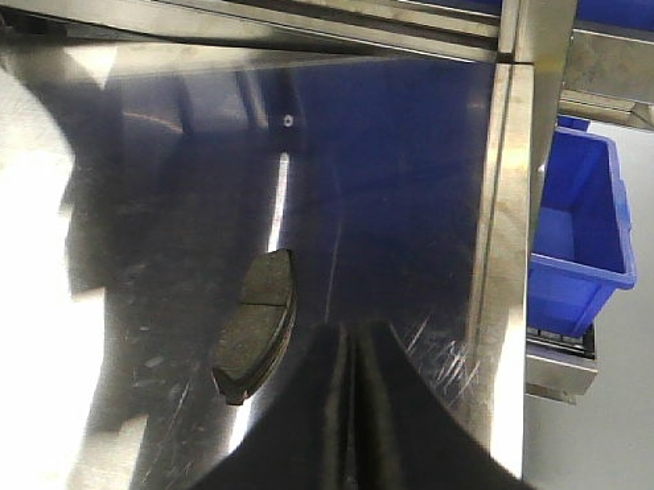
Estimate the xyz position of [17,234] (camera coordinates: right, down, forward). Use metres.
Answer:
(-0.224, -0.008, 0.487)

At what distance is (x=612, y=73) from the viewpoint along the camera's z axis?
2.127ft

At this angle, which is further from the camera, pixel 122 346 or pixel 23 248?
pixel 23 248

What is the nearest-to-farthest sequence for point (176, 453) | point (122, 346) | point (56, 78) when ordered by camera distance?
point (176, 453) < point (122, 346) < point (56, 78)

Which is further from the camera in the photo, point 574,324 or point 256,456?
point 574,324

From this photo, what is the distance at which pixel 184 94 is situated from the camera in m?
0.610

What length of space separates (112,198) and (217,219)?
0.090 metres

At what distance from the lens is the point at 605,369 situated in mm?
1283

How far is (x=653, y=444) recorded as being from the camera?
1.174 meters

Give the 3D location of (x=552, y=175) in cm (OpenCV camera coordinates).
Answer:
(48.1, -14.9, 137.1)

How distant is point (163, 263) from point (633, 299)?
1.215 meters

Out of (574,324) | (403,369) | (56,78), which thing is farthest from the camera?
(574,324)

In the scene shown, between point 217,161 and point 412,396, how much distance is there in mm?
464

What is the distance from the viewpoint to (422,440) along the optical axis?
0.260 ft

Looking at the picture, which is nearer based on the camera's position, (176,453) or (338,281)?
(176,453)

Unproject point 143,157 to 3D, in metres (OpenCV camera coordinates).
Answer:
(-0.152, -0.073, 0.545)

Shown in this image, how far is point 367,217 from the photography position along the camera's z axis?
475 mm

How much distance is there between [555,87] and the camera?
617 millimetres

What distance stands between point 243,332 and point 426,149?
228 mm

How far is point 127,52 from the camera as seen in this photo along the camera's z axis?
67.2 cm

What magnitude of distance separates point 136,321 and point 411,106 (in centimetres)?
30.2

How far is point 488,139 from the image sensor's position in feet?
1.741

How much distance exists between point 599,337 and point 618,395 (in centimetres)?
12.9
